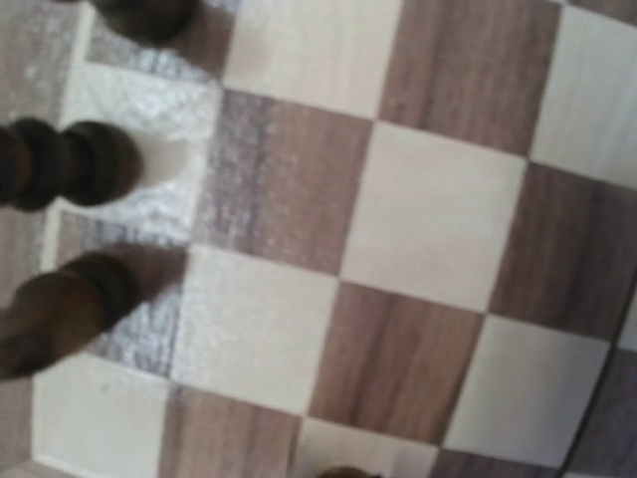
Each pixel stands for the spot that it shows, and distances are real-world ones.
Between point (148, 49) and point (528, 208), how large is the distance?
7.9 centimetres

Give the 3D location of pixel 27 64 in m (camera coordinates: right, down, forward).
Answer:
(-0.061, -0.037, 0.096)

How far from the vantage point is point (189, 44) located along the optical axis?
9.2 centimetres

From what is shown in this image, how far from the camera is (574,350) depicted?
0.313ft

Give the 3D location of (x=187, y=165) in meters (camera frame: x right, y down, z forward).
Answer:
(-0.024, -0.014, 0.096)

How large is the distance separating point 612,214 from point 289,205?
0.06m

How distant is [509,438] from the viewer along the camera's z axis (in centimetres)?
10.0

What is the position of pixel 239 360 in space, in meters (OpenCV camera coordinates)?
(-0.015, 0.025, 0.102)

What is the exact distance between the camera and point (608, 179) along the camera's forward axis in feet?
0.29

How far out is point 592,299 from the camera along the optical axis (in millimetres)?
93

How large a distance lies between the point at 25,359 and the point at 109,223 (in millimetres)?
39

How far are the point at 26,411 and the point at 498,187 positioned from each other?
118 millimetres

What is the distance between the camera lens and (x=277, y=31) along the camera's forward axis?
3.56 inches

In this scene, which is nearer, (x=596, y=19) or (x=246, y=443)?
(x=596, y=19)

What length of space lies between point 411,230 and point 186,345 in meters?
0.05

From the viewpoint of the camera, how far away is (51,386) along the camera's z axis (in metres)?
0.11

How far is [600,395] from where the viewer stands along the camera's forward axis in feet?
0.32

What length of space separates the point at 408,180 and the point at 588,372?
0.181 ft

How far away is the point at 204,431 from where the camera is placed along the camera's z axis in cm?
10.6
